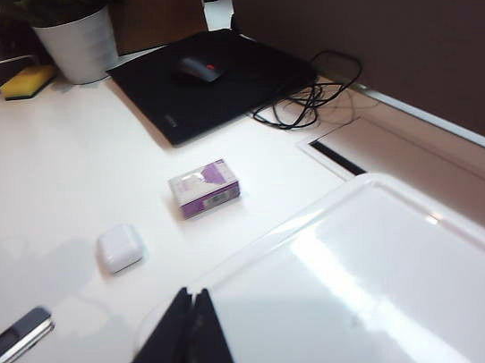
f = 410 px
the box - width = 7.5 cm
